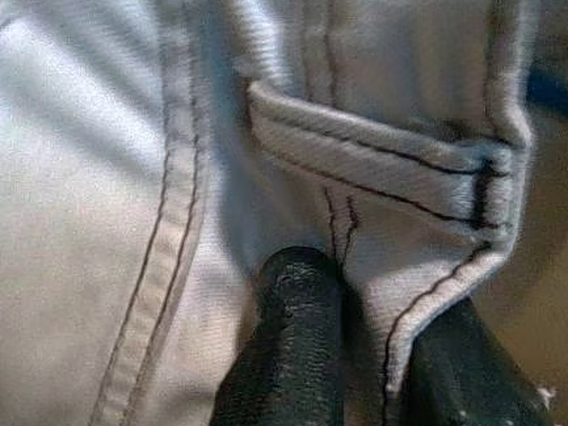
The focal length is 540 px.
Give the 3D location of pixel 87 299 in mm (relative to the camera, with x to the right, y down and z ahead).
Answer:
(-38, 17, 104)

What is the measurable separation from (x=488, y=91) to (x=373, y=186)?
0.071ft

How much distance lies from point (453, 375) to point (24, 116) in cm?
9.1

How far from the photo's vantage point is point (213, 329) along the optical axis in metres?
0.10

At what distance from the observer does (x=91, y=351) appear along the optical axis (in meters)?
0.10

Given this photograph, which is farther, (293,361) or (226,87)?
(226,87)

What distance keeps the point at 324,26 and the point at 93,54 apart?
50 mm

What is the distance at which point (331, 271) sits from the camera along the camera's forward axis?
7.7cm

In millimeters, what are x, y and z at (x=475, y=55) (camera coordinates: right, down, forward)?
(22, -18, 60)

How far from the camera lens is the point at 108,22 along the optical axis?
97 millimetres

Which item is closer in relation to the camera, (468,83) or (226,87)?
(468,83)

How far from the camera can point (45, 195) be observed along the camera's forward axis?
10.5 centimetres

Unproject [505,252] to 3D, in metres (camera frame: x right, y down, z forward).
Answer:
(0.027, 0.005, 0.062)

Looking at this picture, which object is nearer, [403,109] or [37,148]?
[403,109]

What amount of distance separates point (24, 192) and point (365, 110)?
2.74 inches

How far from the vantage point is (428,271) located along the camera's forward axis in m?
0.07

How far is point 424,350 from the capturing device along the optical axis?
64mm

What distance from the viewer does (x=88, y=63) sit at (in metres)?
0.10

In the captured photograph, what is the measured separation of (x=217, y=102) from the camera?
9.2 centimetres

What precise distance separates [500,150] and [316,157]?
0.03m

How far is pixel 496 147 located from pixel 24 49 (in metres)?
0.09
